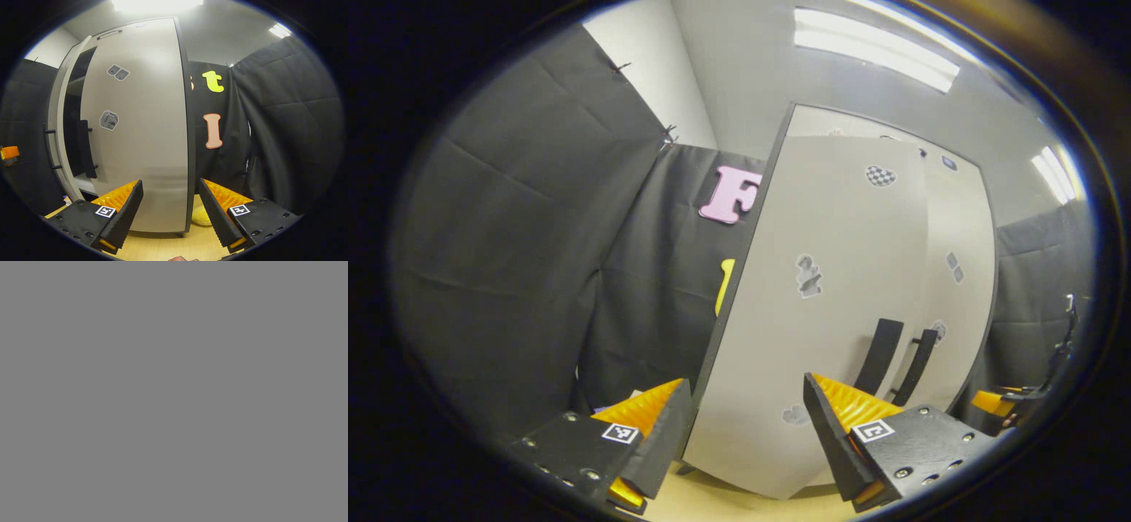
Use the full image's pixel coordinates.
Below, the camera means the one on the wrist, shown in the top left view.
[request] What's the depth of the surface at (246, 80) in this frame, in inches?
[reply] around 31.7 inches
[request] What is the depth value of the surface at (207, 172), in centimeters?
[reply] around 91.6 centimeters
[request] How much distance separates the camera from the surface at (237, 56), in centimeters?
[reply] around 84.0 centimeters
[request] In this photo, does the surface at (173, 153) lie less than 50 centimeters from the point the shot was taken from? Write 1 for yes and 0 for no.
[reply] 1
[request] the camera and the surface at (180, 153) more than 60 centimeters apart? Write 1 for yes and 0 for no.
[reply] 0
